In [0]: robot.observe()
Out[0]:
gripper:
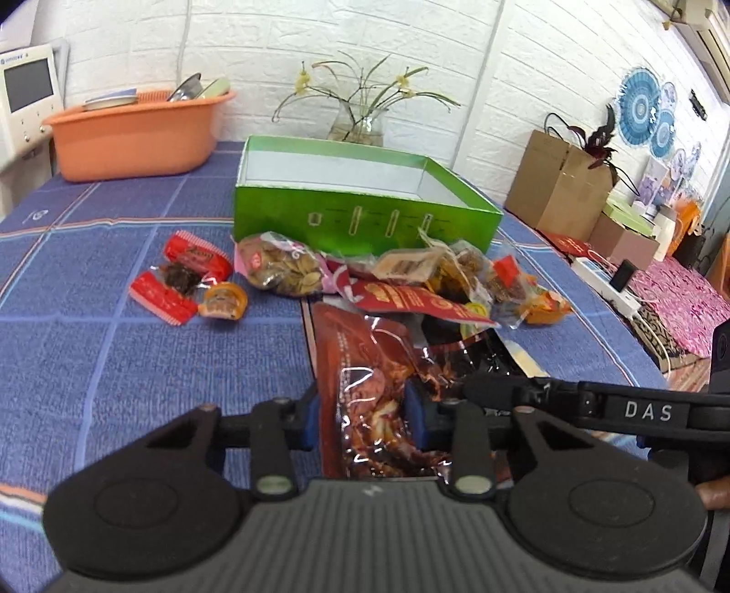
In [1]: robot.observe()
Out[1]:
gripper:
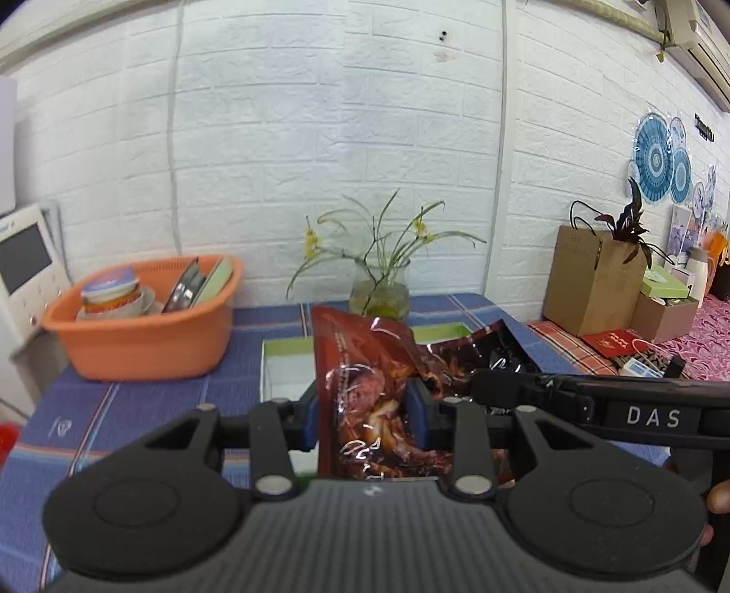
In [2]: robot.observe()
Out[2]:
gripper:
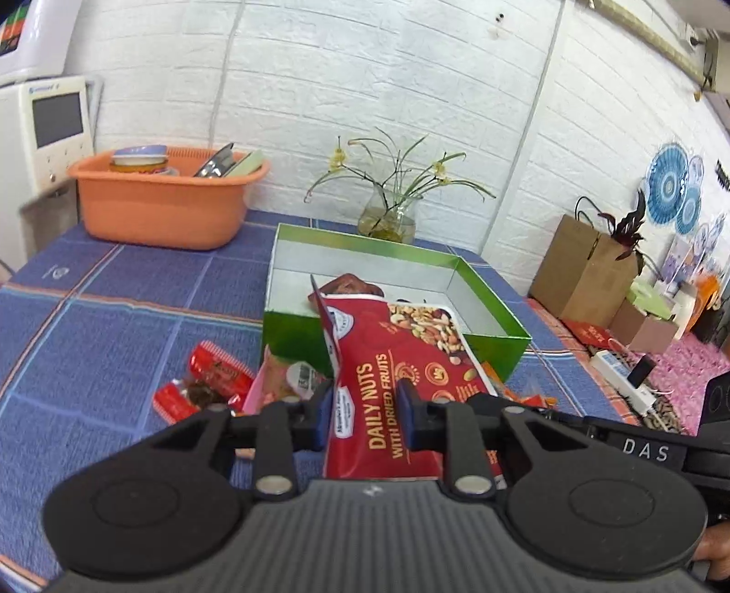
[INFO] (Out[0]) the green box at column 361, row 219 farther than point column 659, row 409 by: 21 cm.
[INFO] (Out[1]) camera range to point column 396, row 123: 59 cm.
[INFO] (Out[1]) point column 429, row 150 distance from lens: 63 cm.
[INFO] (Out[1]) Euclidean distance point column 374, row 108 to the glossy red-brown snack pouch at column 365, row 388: 59 cm.
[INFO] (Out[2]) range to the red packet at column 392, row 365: 17 cm.
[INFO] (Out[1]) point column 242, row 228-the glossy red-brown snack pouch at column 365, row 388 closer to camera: The glossy red-brown snack pouch at column 365, row 388.
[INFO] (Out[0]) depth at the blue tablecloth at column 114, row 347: 18 cm.
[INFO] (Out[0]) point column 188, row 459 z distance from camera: 6 cm.
